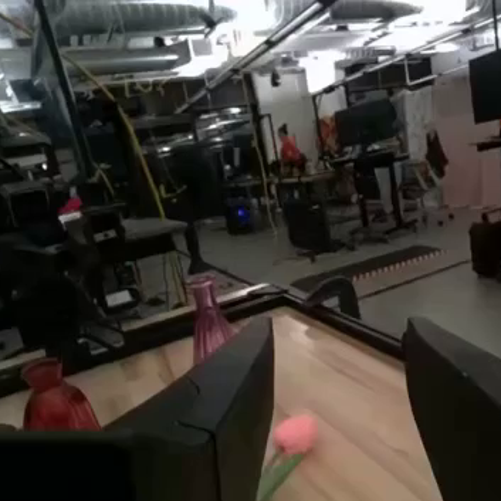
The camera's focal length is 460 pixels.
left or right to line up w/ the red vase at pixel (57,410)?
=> left
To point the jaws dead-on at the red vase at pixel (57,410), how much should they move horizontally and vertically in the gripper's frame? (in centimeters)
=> left 23.7cm / down 22.8cm
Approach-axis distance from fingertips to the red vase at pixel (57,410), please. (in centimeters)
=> 25.3cm
